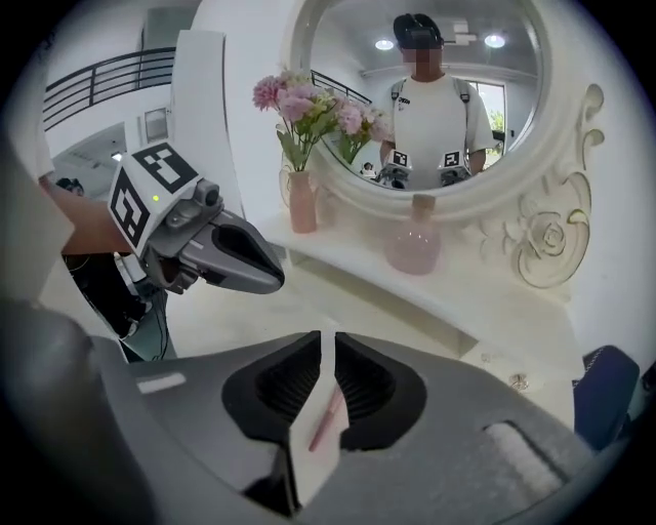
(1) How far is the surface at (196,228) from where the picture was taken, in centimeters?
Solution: 12.5 cm
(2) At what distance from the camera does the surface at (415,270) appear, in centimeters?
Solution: 20.0 cm
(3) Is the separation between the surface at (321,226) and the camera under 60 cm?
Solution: Yes
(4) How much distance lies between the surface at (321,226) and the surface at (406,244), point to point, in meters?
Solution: 0.214 m
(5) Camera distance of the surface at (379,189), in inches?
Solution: 10.0 in
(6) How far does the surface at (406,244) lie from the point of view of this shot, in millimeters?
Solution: 205 mm
